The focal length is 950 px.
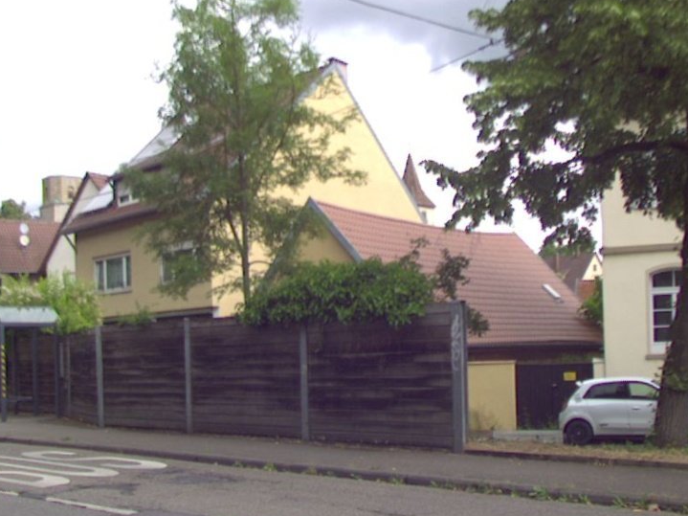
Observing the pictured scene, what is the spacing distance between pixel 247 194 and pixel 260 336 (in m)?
2.92

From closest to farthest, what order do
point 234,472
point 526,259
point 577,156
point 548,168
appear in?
1. point 234,472
2. point 548,168
3. point 577,156
4. point 526,259

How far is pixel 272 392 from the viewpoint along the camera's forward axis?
15.8m

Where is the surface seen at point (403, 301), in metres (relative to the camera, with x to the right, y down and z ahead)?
(0.84, 0.61, 13.80)

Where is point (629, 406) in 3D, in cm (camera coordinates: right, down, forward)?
(664, 337, 2245)

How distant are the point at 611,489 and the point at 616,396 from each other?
43.9 ft

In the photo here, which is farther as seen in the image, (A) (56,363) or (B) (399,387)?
(A) (56,363)

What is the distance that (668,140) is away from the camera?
48.4ft

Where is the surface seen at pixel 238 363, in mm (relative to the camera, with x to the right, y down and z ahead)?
(-1828, 1771, 16347)

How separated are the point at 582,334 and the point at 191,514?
89.5 ft

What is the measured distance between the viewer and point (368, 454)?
13.5m

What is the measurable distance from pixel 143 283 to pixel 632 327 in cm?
1824

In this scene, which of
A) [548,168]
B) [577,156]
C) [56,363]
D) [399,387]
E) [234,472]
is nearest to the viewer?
[234,472]

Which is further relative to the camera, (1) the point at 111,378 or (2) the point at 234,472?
(1) the point at 111,378

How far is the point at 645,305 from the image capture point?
25.0 m

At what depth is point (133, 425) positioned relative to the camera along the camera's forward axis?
18434mm

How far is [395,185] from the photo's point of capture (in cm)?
4108

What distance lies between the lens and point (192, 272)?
16.7 meters

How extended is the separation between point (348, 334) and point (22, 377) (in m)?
14.1

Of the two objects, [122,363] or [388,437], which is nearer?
[388,437]

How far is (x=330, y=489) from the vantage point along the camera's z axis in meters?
11.0

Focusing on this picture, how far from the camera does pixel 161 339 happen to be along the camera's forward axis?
18015mm

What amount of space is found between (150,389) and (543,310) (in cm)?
2032
